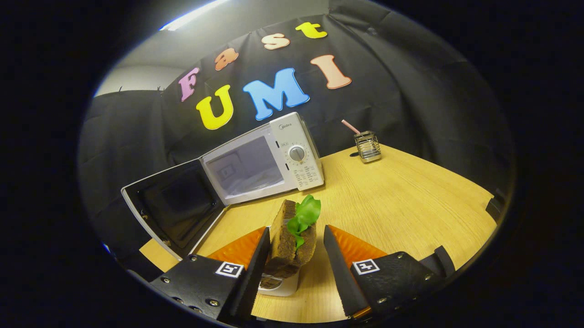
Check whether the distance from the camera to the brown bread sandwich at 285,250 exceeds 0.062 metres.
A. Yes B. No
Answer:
A. Yes
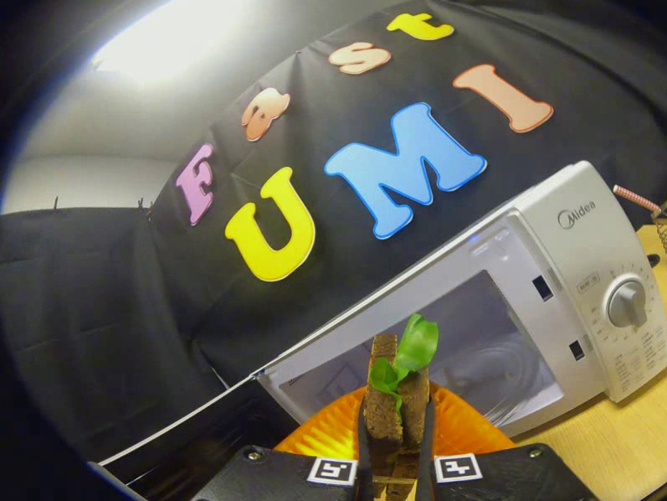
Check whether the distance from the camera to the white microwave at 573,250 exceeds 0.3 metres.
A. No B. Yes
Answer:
A. No
